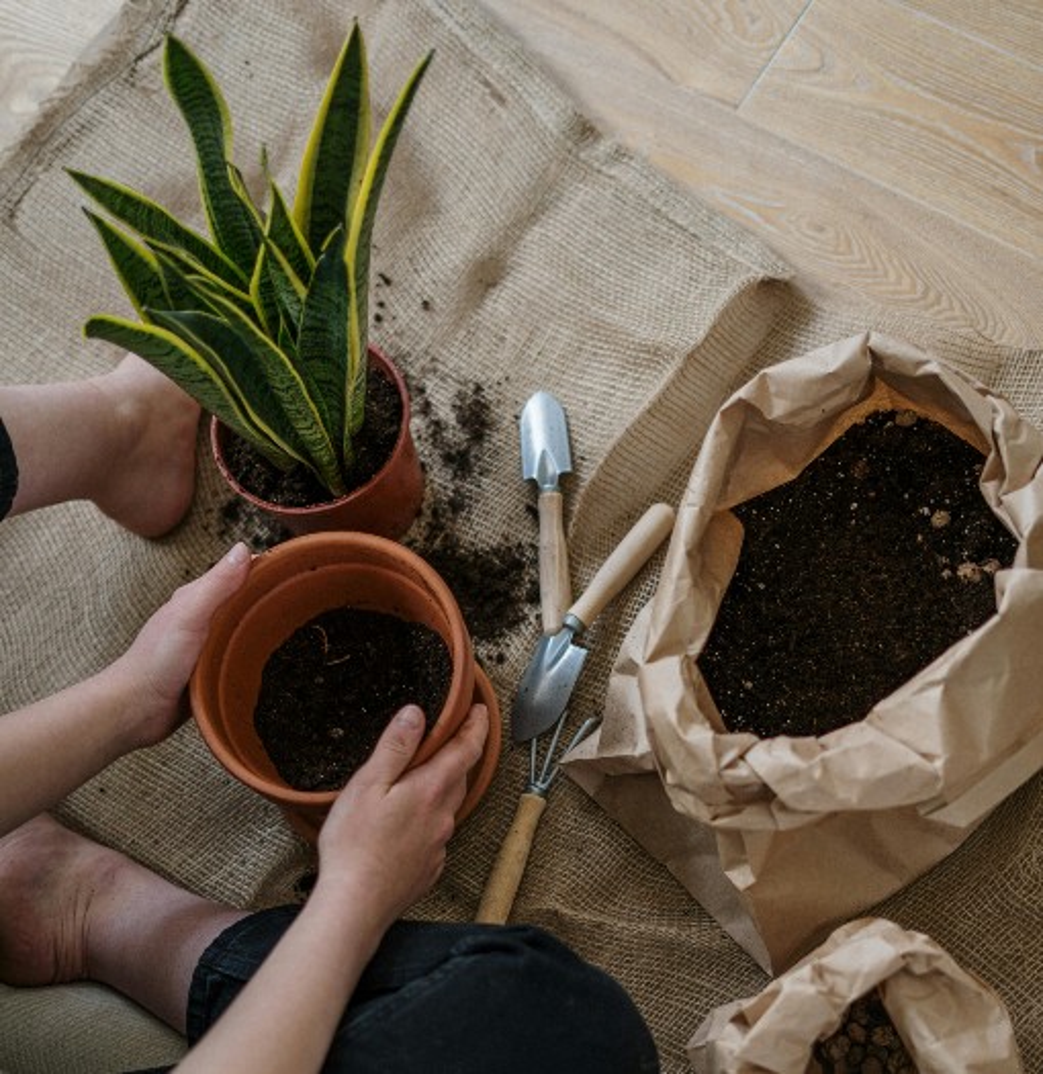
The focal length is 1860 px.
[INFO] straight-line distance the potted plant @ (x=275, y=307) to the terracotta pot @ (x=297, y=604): 0.22 metres
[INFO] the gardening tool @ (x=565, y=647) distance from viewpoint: 1.41 metres
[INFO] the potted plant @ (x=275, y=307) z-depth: 1.29 metres
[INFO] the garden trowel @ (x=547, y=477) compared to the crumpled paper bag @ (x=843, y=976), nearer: the crumpled paper bag
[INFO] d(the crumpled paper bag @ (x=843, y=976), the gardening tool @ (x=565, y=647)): 0.33 metres
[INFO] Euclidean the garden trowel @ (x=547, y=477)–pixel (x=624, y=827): 0.28 metres
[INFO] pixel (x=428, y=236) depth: 1.57 metres
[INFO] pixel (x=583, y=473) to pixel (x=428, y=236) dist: 0.26 metres
